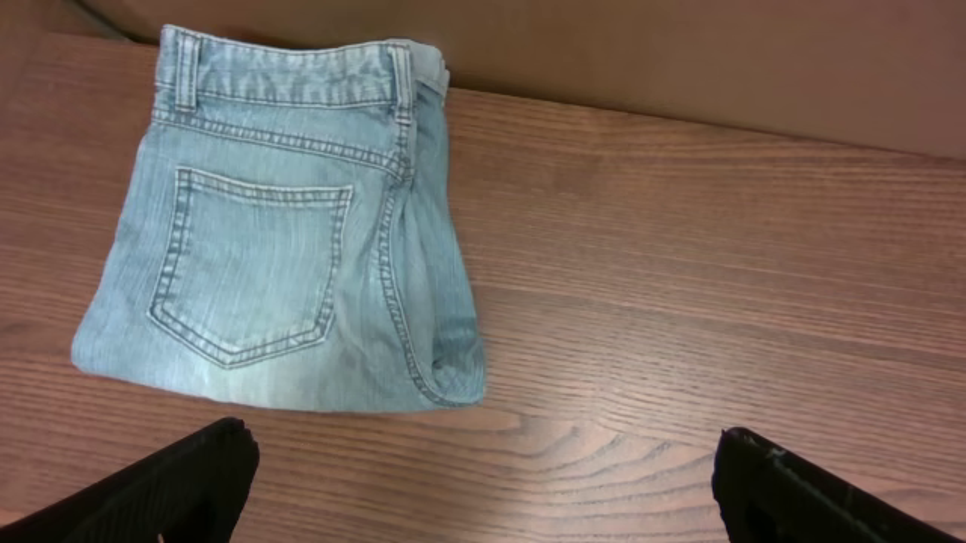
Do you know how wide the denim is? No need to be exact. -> 0.23 m.
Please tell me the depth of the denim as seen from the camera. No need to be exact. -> 0.33 m.
